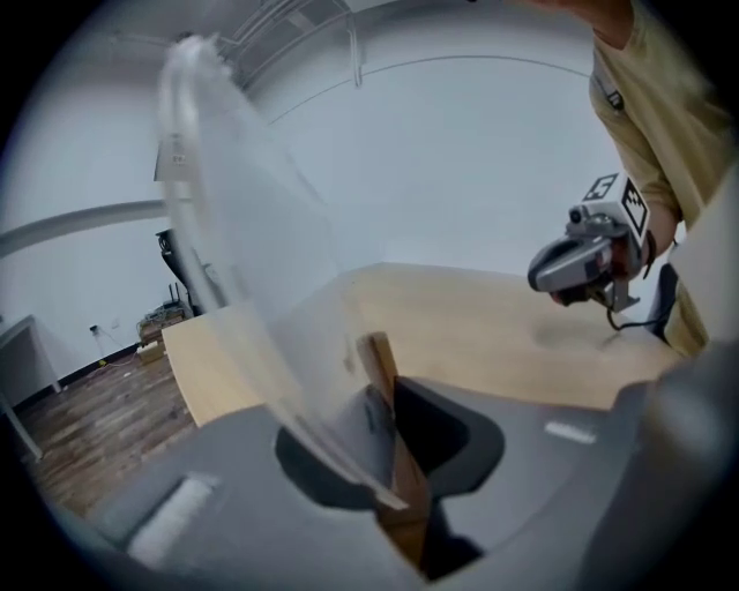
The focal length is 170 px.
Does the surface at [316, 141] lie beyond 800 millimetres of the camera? Yes.
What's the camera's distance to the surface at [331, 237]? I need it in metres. The depth is 1.146 metres.
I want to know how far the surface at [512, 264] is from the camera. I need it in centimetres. 74.8 centimetres.
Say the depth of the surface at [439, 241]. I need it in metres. About 0.879 metres from the camera.
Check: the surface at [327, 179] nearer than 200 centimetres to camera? Yes.
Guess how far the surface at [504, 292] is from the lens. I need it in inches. Close to 22.2 inches.
